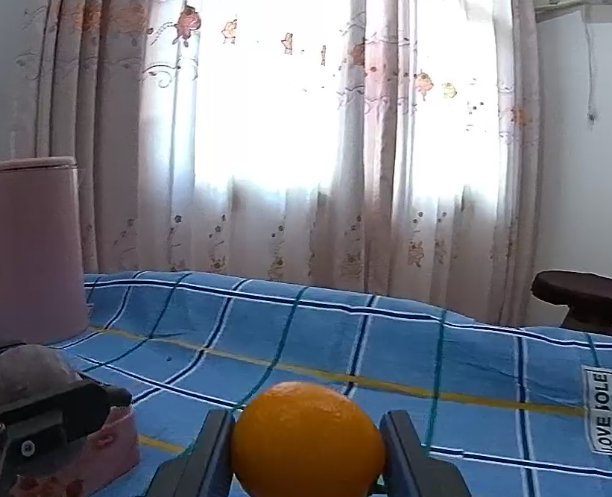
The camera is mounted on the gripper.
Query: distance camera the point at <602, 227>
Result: ~2083 mm.
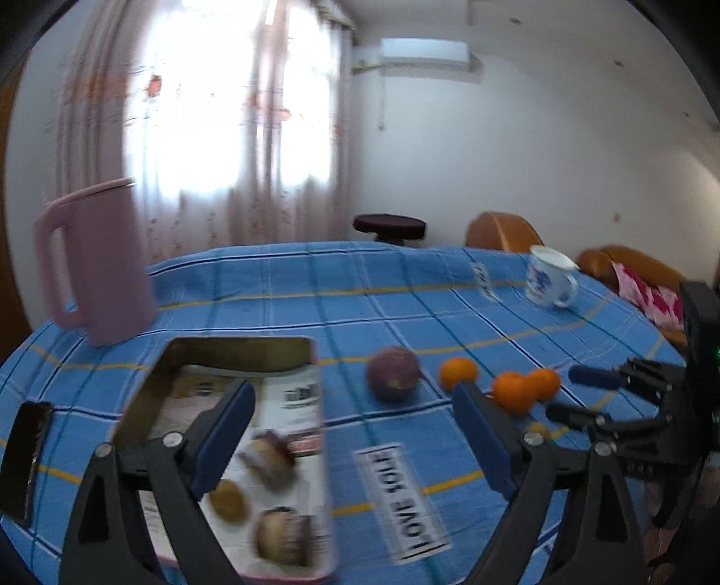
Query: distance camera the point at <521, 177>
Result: ~1984 mm.
